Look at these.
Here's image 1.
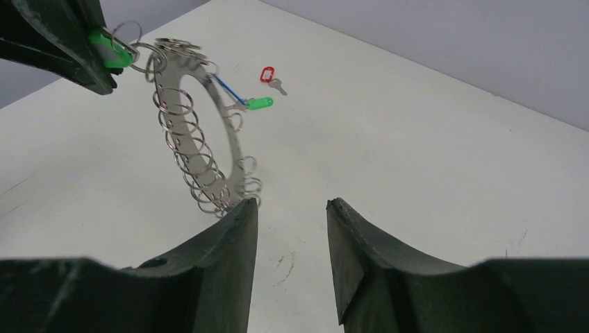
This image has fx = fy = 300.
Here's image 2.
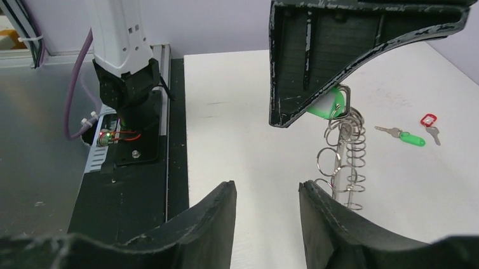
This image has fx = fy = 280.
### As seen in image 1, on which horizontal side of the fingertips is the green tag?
Left

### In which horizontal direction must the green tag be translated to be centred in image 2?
Left

